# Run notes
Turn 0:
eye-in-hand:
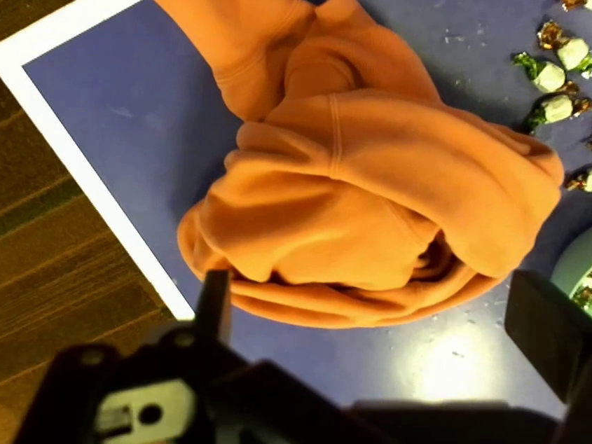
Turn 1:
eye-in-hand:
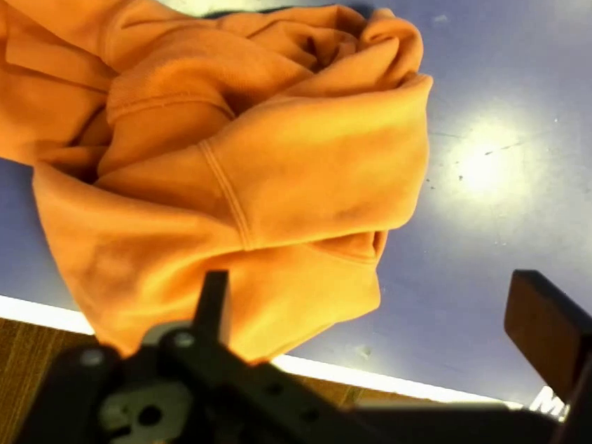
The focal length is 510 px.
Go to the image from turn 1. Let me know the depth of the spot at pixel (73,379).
The camera sees the spot at pixel (73,379) at a depth of 9.7cm.
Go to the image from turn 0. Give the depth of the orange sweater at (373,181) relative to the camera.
Looking through the camera, the orange sweater at (373,181) is about 29.2cm away.
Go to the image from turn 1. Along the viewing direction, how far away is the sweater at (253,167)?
The camera is separated from the sweater at (253,167) by 32.8cm.
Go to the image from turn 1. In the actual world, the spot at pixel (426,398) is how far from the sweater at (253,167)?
The actual distance between the spot at pixel (426,398) and the sweater at (253,167) is close to 44.4cm.
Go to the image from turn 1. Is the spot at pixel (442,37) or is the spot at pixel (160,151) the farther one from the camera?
As for the spot at pixel (442,37) and the spot at pixel (160,151), the farther away is the spot at pixel (442,37).
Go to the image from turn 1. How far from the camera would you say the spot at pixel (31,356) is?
Looking through the camera, the spot at pixel (31,356) is about 125.0cm away.
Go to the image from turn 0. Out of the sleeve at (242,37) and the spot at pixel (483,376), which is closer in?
Looking at the sleeve at (242,37) and the spot at pixel (483,376), the camera sits closer to the sleeve at (242,37).
